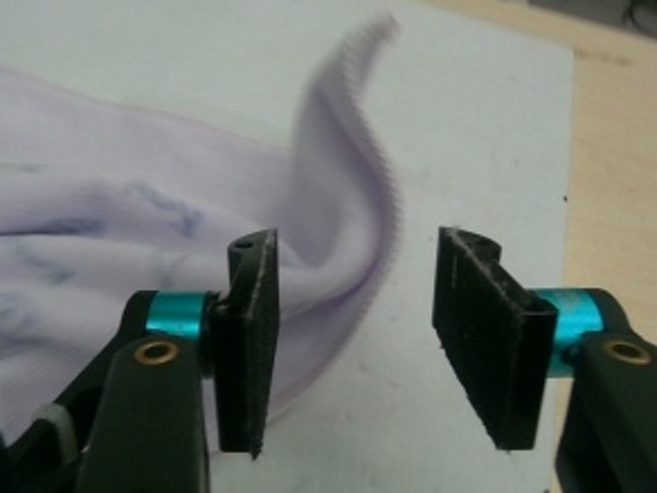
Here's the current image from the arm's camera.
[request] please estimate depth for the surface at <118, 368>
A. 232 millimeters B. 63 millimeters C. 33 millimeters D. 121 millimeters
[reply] B
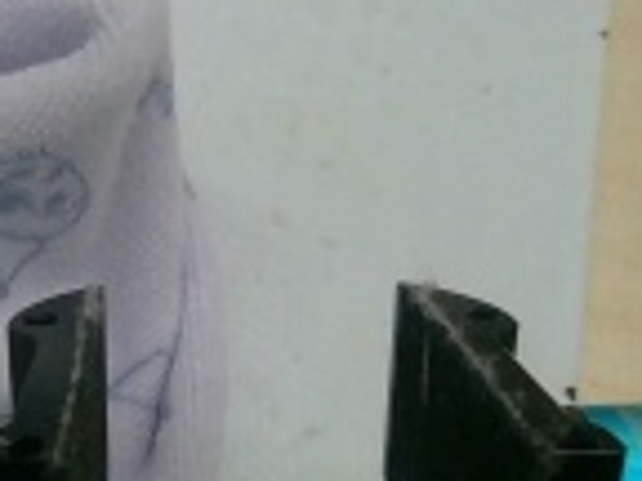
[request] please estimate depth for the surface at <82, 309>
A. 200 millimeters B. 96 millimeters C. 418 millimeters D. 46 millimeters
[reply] B
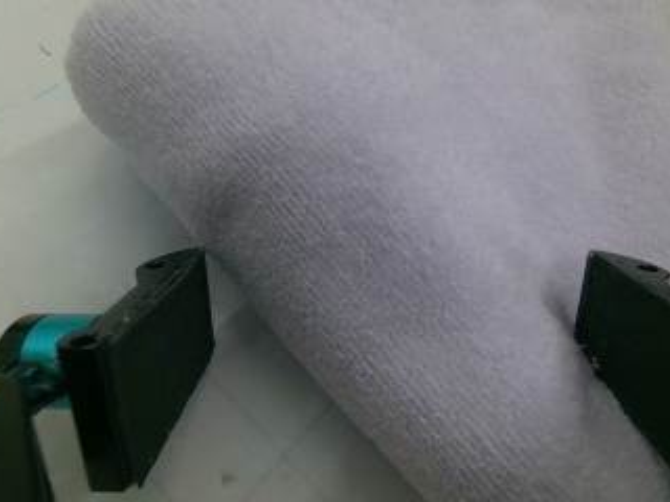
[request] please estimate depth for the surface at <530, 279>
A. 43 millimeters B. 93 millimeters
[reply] B
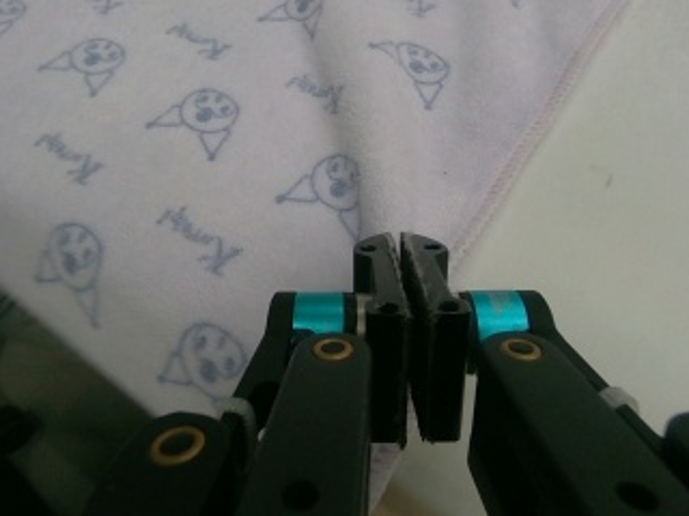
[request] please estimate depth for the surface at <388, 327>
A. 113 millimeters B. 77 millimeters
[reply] B
